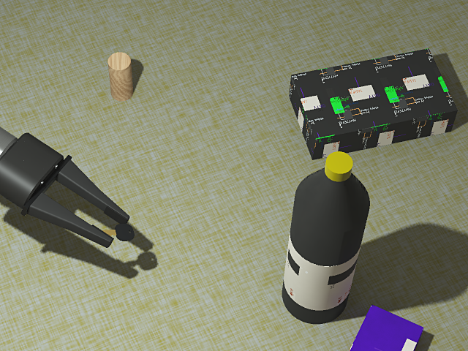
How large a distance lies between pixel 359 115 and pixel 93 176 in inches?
15.22

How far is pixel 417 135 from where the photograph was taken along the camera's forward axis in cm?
166.3

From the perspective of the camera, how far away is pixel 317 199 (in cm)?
129.2

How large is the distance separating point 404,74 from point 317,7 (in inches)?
8.51

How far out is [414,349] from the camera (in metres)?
1.452

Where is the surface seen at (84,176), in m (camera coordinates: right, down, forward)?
(-0.190, 0.001, 1.449)

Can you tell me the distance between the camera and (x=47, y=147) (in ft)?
4.714

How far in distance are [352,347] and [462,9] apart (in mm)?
640

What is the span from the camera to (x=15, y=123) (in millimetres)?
1664

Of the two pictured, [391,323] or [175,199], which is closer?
[391,323]

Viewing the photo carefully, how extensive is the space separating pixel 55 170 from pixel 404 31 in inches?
25.24

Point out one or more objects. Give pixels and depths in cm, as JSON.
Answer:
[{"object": "box", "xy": [371, 103], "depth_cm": 163.7}, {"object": "key", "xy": [122, 232], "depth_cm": 142.8}]

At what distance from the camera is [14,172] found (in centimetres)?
139.2

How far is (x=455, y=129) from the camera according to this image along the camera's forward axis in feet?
5.514

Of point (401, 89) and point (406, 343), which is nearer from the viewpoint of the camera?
point (406, 343)

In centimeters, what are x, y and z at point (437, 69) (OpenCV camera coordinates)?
(29.9, -15.5, 167.5)

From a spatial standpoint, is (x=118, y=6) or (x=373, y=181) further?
(x=118, y=6)

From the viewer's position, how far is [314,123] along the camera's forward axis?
161.3 centimetres
